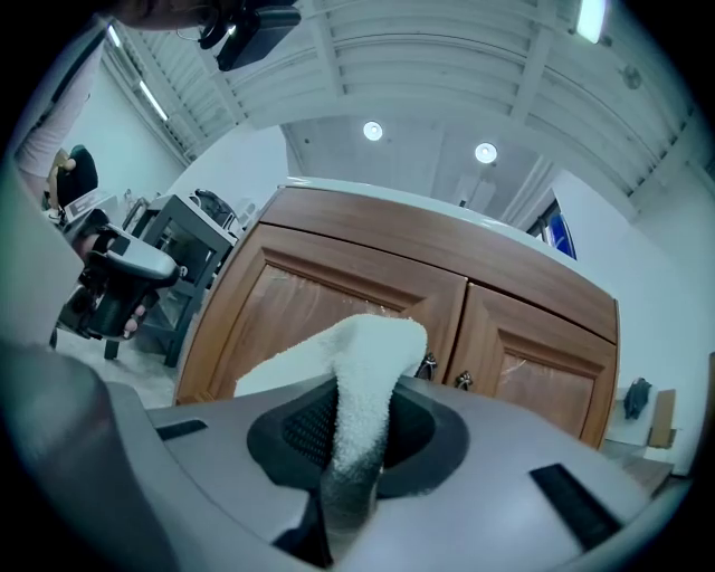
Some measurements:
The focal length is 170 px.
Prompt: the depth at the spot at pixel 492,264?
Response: 14.6 centimetres

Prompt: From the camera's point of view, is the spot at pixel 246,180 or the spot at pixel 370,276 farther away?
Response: the spot at pixel 246,180

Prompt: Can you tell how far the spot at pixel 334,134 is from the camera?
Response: 443.9 centimetres

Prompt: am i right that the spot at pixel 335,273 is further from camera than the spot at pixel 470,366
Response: yep

